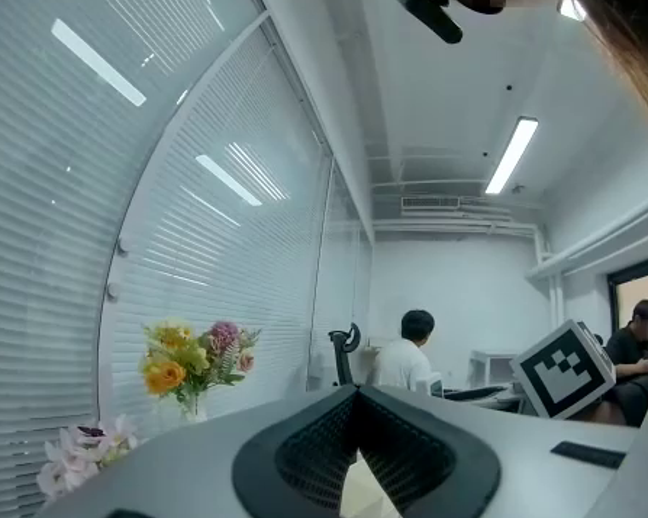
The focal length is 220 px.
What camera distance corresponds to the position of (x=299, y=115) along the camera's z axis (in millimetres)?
1197

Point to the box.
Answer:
(370, 508)

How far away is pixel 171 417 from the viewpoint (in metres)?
0.379

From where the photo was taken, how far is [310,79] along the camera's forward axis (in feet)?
3.800

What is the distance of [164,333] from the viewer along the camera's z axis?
34.8 cm

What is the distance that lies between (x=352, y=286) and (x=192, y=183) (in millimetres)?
1999

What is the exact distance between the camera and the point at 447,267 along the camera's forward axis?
327.6 centimetres

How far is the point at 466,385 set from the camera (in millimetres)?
2704

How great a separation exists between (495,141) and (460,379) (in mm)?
3534

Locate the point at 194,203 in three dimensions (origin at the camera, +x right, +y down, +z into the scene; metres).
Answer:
(-0.371, -0.161, 0.593)

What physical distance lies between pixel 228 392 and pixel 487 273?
3.907 m

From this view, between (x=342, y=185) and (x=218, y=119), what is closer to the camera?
(x=218, y=119)

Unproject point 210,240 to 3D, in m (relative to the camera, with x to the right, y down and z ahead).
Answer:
(-0.349, -0.062, 0.654)

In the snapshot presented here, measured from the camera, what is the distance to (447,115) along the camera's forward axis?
203.0 centimetres

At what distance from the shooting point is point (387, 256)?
11.776 ft

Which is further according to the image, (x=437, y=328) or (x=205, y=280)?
(x=437, y=328)

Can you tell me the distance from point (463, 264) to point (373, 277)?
5.101 feet

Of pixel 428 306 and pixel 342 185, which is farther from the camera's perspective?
pixel 428 306
